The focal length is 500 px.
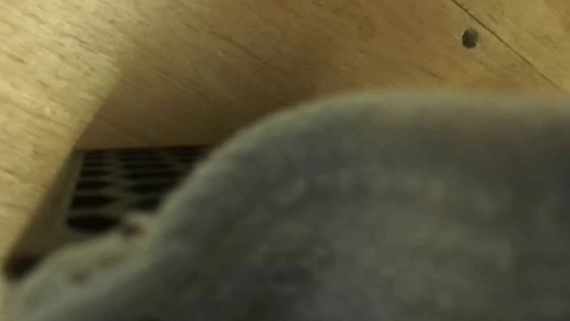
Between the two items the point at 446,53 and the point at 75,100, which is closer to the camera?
the point at 75,100

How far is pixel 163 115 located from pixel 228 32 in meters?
0.040

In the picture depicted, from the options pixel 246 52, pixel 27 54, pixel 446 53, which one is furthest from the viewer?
pixel 446 53

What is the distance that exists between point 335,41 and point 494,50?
0.275ft

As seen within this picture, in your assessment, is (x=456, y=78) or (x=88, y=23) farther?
(x=456, y=78)

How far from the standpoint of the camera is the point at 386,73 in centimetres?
21.4

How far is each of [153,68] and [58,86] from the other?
0.032 m

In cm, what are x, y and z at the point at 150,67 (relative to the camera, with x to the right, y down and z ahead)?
(-4.8, -3.4, 18.1)

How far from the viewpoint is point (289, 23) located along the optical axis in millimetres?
197

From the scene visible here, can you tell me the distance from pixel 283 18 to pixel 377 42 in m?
0.043

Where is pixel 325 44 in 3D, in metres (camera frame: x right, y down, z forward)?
(0.017, -0.048, 0.203)

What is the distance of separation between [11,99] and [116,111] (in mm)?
33

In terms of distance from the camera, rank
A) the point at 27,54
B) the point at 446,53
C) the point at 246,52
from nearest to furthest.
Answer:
the point at 27,54
the point at 246,52
the point at 446,53

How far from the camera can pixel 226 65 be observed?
0.190 meters

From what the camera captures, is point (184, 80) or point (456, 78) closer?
point (184, 80)

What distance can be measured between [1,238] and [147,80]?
7.3 centimetres

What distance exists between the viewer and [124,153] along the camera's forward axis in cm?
16.9

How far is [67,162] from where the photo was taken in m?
0.169

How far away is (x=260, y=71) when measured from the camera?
195mm

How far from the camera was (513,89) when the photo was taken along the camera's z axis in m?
0.240

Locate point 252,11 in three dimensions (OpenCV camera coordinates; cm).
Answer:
(-1.3, -5.7, 19.1)

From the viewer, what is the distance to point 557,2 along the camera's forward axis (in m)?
0.243

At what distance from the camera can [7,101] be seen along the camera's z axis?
0.167 m
